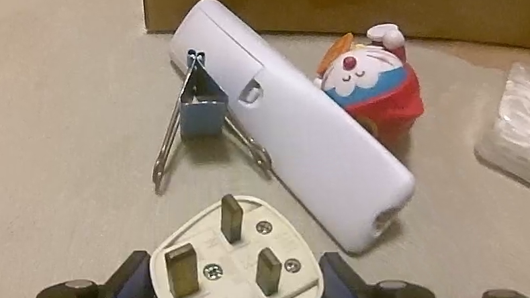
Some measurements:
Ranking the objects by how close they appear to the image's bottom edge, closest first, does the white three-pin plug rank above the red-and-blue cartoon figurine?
yes
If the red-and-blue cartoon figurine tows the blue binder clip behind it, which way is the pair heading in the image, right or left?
right
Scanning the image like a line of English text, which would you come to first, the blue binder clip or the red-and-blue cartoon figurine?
the blue binder clip
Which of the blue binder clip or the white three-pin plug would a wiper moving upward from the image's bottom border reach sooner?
the white three-pin plug
